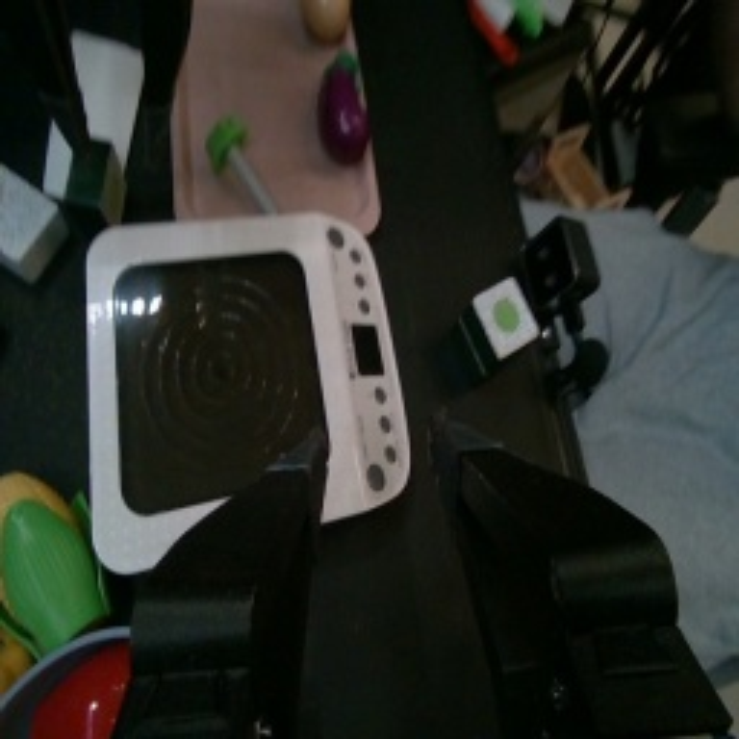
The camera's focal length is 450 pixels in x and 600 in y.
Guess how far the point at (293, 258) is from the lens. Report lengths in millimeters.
That's 283 mm.
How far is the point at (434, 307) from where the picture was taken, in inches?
Somewhere near 13.6 in.
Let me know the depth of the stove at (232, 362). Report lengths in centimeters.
Approximately 25.5 cm.
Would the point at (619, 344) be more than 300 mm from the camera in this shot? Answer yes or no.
yes
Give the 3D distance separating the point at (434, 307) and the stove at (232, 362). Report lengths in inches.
About 6.3 in.
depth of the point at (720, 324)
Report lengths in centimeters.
The camera is 56.7 cm from the point at (720, 324).
